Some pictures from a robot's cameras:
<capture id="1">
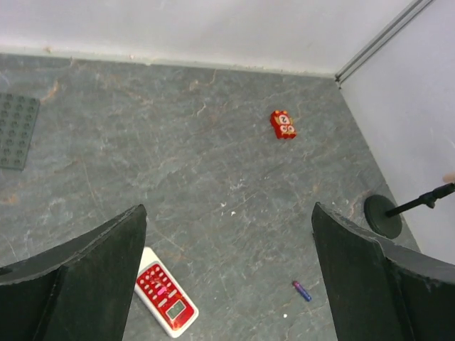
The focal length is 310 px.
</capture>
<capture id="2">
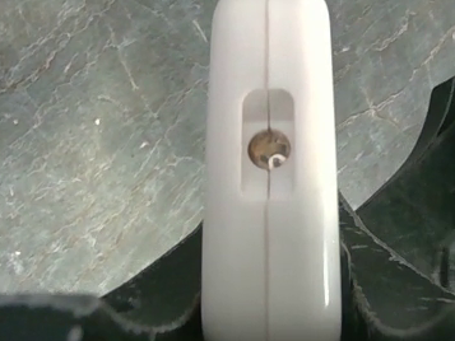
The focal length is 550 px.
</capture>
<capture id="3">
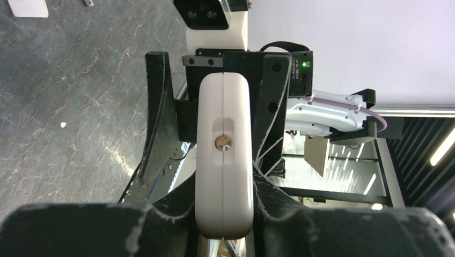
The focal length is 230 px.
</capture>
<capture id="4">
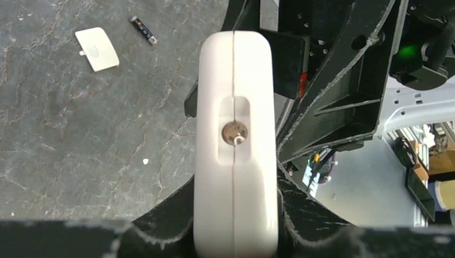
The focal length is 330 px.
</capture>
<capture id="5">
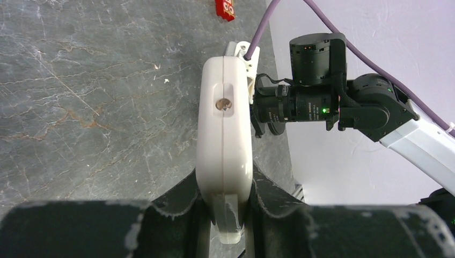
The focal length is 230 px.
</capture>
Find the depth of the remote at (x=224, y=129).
The remote at (x=224, y=129) has a depth from the camera of 70 mm.
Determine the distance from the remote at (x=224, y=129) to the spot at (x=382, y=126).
The actual distance between the remote at (x=224, y=129) and the spot at (x=382, y=126) is close to 298 mm.
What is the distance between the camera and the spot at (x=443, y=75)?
The spot at (x=443, y=75) appears at a camera distance of 605 mm.
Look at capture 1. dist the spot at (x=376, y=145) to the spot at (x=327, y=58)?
The 3D distance between the spot at (x=376, y=145) and the spot at (x=327, y=58) comes to 300 mm.
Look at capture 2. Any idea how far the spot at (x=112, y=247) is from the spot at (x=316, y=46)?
The distance from the spot at (x=112, y=247) to the spot at (x=316, y=46) is 215 mm.
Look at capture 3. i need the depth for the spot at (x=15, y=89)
The z-distance from the camera to the spot at (x=15, y=89) is 225 mm.
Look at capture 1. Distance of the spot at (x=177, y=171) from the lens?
The distance from the camera to the spot at (x=177, y=171) is 568 mm.
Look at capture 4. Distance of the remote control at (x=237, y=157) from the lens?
The range from the camera to the remote control at (x=237, y=157) is 69 mm.
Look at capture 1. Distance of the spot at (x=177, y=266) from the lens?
The camera sees the spot at (x=177, y=266) at a depth of 494 mm.
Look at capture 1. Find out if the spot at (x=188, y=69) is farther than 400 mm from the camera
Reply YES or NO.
YES
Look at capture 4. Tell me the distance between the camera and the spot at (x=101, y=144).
The camera is separated from the spot at (x=101, y=144) by 365 mm.
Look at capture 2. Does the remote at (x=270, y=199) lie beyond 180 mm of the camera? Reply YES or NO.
NO
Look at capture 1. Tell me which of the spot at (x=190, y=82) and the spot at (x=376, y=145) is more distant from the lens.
Of the spot at (x=190, y=82) and the spot at (x=376, y=145), the one sitting further away is the spot at (x=376, y=145).
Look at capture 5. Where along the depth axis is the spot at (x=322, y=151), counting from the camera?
The estimated depth of the spot at (x=322, y=151) from the camera is 792 mm.
